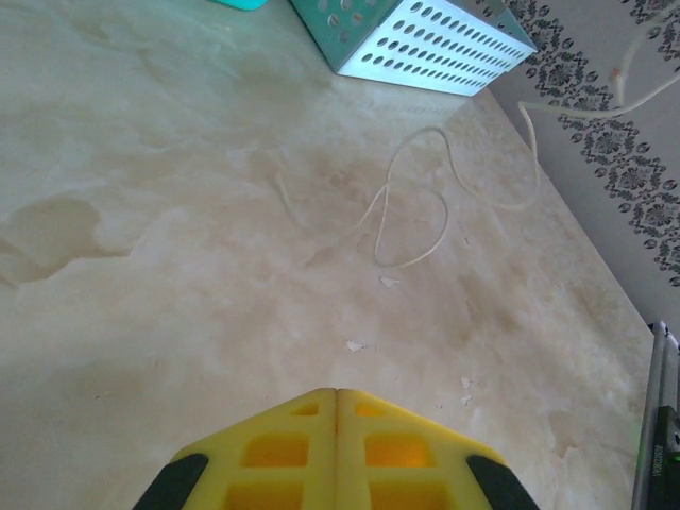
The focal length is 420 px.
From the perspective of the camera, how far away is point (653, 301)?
1.907ft

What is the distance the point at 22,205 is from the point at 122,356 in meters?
0.059

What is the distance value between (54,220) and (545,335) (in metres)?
0.331

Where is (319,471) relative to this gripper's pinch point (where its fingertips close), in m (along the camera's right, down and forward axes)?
(-0.003, -0.003, -0.033)

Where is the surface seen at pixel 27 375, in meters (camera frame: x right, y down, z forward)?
(-0.084, 0.032, 0.114)

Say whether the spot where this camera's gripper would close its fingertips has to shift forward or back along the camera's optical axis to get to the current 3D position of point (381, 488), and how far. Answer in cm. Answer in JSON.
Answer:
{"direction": "back", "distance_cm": 3.5}

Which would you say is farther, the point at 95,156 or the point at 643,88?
the point at 643,88

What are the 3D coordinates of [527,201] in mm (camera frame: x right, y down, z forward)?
(214, -63, 458)

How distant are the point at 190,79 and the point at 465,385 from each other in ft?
0.722

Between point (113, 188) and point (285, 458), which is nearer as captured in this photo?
point (285, 458)

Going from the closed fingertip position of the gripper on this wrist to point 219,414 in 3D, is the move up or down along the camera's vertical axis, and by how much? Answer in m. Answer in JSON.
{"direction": "down", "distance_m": 0.019}

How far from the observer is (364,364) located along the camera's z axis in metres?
0.194

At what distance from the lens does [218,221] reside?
0.180 meters

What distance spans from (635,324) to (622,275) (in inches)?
4.93

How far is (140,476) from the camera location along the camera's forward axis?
11.9 centimetres

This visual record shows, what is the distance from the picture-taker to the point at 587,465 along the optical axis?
27.6cm

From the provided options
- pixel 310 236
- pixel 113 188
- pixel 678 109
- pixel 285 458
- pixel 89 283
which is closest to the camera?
pixel 285 458

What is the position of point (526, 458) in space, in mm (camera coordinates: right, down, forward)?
(111, 115, 238)

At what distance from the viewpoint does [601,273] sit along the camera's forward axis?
1.668 ft

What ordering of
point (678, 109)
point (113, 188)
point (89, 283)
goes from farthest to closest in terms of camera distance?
point (678, 109), point (113, 188), point (89, 283)

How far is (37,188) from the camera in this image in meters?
0.139

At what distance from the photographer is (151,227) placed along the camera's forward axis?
0.158 metres

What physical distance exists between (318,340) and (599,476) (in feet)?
0.778

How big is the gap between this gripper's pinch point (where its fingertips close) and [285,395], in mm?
72

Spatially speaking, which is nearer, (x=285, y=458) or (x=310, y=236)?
(x=285, y=458)

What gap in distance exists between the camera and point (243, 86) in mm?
235

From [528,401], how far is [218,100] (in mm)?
260
